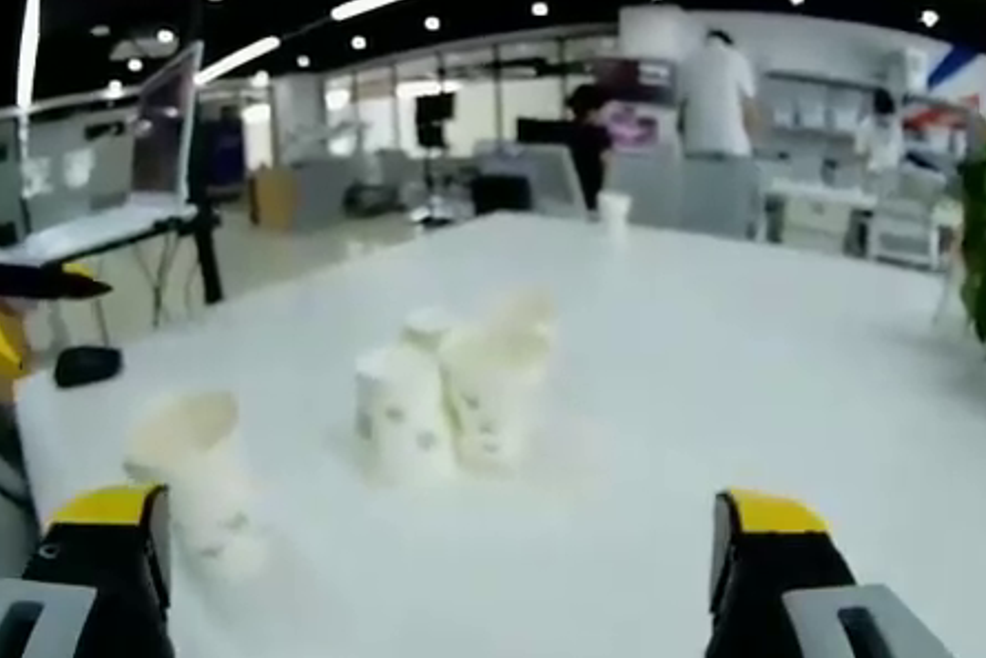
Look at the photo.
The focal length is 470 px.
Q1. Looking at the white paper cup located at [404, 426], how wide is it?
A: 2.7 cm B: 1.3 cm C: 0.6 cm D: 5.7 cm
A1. D: 5.7 cm

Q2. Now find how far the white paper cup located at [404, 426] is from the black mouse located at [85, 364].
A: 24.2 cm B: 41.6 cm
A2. B: 41.6 cm

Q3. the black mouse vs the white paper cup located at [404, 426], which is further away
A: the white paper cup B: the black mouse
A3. B: the black mouse

